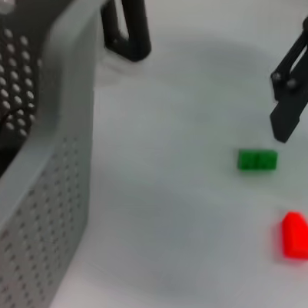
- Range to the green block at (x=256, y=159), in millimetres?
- Looks like 383 mm.
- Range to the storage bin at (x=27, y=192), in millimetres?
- Looks like 164 mm.
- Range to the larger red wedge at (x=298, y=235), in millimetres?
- Looks like 340 mm.
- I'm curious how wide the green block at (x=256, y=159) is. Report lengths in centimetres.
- roughly 1.8 cm
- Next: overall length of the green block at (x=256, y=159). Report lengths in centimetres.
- I make the green block at (x=256, y=159) about 3.3 cm.
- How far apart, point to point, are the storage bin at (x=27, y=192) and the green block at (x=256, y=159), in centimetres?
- Roughly 24.5 cm.
